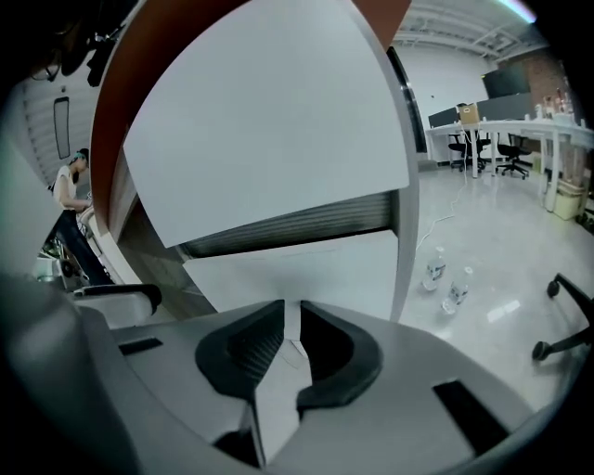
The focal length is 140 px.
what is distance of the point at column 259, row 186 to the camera About 6 centimeters.
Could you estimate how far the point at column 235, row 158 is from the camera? Somewhere near 6 centimeters.
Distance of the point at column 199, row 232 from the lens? Depth: 9 centimeters.
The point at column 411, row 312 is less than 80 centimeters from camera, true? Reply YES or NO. YES
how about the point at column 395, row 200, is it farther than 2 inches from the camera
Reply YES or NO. YES
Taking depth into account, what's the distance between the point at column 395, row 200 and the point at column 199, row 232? ~12 centimeters
